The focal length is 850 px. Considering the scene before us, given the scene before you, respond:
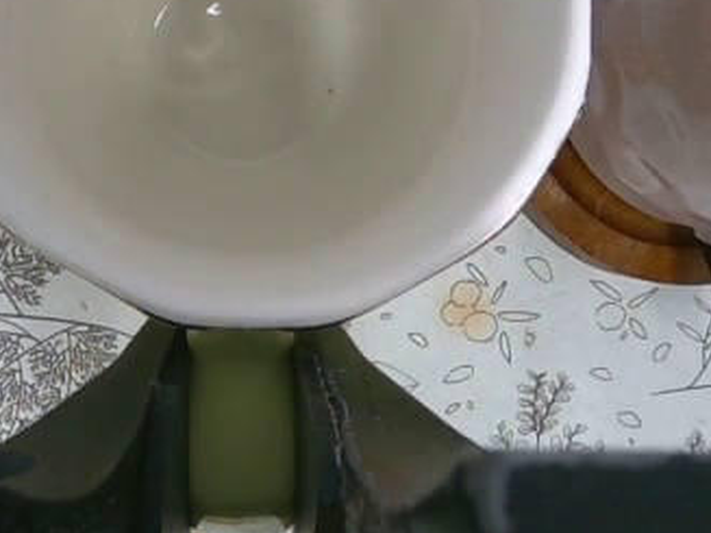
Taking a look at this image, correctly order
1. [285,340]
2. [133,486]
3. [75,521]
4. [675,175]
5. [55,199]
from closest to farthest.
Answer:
[75,521] < [133,486] < [55,199] < [285,340] < [675,175]

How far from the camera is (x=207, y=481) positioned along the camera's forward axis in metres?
0.113

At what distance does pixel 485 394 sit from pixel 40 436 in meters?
0.173

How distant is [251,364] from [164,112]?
0.046 metres

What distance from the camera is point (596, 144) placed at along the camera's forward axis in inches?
8.35

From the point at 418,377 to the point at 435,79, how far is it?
13.2 cm

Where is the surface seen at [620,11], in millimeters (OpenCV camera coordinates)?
(57, -55, 187)

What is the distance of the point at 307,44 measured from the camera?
138mm

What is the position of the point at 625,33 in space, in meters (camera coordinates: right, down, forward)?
(0.057, -0.049, 0.185)

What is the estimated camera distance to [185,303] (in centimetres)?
10.2

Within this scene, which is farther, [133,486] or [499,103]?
[499,103]

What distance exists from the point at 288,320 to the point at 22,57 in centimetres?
4.9

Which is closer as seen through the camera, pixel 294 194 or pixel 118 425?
pixel 118 425

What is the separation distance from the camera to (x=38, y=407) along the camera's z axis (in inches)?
8.68

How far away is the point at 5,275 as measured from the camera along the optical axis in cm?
21.6

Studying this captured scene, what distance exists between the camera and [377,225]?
10.8 centimetres

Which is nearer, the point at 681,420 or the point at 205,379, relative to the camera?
the point at 205,379

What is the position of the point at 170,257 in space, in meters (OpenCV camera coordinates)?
(-0.023, -0.001, 0.104)

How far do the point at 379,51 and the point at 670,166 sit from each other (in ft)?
0.277

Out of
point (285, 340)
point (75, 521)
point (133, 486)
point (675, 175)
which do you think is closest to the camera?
point (75, 521)

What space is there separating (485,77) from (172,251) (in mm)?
45

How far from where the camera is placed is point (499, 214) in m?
0.102

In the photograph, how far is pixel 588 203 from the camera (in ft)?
0.756
